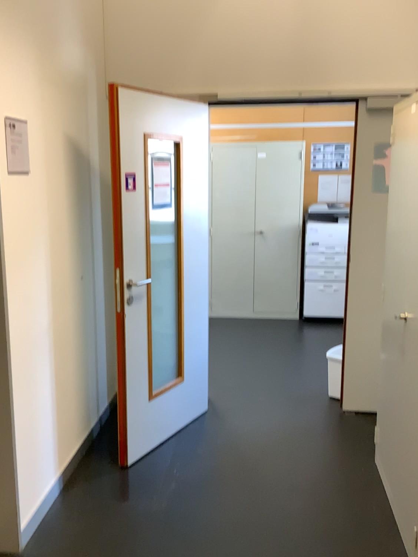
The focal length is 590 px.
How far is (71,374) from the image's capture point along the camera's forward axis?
3.26m

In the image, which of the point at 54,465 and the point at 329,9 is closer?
the point at 54,465

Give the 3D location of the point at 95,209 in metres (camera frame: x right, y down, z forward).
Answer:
(-0.65, -0.40, 3.42)

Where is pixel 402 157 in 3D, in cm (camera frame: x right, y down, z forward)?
(82, -52, 254)

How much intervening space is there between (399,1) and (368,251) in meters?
1.49

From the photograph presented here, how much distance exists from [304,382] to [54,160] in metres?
2.67

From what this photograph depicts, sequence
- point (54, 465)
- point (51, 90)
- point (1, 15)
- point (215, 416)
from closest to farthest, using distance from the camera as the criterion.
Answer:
point (1, 15), point (51, 90), point (54, 465), point (215, 416)

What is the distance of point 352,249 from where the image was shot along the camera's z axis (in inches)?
153

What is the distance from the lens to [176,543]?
100 inches

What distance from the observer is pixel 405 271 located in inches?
94.8

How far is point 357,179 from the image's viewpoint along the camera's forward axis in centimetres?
379

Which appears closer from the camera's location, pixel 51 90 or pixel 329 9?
pixel 51 90

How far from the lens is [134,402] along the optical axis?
324 centimetres

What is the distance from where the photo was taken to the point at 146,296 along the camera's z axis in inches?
129

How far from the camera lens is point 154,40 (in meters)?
3.69

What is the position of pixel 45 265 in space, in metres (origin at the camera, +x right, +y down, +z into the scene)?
(-0.76, -0.06, 2.76)

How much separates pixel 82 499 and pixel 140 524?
0.37m

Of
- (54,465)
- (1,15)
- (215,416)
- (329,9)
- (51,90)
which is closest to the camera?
(1,15)

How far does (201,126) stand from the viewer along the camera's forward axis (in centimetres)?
353

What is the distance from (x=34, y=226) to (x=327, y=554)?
6.19 feet

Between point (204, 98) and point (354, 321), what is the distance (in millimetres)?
1670

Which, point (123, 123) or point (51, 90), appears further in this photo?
point (123, 123)

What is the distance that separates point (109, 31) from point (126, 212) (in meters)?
1.37
